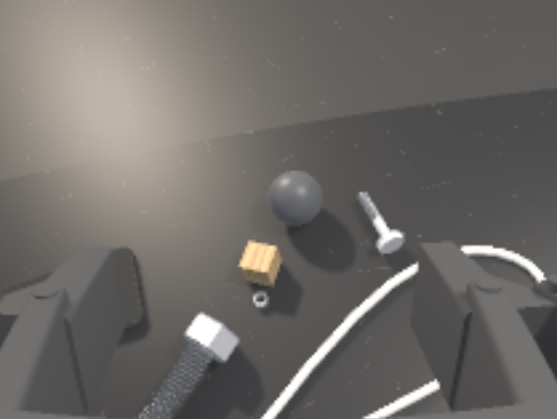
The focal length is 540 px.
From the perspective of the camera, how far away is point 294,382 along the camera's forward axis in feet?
1.081

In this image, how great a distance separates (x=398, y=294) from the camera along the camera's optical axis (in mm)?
359

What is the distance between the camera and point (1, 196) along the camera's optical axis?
47.9cm

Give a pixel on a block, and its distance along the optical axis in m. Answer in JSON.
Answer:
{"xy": [259, 262], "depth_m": 0.367}

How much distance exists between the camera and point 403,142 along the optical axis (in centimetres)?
43.3

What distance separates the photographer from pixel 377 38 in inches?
20.30

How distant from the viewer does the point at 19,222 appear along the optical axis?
45.5 centimetres

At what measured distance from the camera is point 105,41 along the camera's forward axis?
1.964 feet

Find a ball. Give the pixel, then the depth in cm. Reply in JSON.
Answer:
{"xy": [294, 198], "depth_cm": 37.4}

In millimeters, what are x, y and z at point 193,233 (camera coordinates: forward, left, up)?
(416, 67, -19)

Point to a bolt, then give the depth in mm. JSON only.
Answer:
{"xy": [193, 364], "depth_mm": 331}

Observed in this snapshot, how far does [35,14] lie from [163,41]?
0.850 ft

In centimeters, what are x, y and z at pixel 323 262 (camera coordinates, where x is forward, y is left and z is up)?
(38.2, -3.2, -3.8)

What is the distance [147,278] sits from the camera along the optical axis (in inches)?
15.70
